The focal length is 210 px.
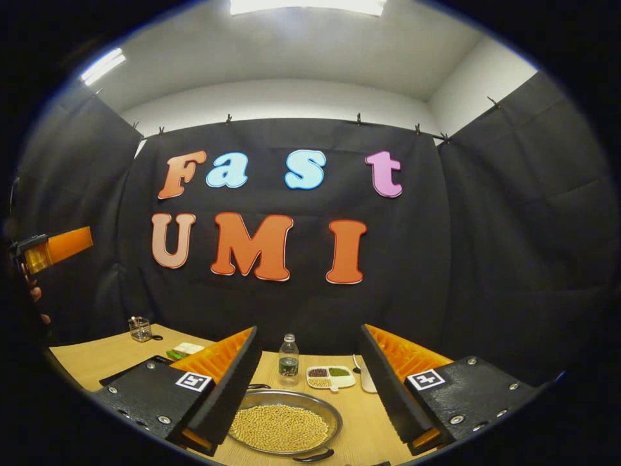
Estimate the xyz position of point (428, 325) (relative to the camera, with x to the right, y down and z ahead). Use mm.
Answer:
(570, 480, 809)

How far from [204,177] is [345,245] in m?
0.778

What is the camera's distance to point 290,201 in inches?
35.83

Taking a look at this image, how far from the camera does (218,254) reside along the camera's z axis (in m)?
0.856

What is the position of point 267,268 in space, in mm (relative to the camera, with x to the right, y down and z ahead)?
(-176, 164, 849)

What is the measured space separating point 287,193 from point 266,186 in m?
0.103

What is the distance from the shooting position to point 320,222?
89.2cm

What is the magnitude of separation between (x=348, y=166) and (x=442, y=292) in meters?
0.816

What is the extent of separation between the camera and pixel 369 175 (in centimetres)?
94.3

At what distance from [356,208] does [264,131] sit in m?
0.666

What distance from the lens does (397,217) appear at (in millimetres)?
904

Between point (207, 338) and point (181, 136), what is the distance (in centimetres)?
129.5

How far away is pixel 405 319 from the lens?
0.811 m

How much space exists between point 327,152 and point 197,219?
2.344 feet

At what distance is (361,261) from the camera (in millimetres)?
861

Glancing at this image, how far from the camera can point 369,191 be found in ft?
3.044

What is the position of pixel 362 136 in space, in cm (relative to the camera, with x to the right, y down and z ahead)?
(27.5, -58.1, 100.3)

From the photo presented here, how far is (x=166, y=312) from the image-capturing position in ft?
2.529
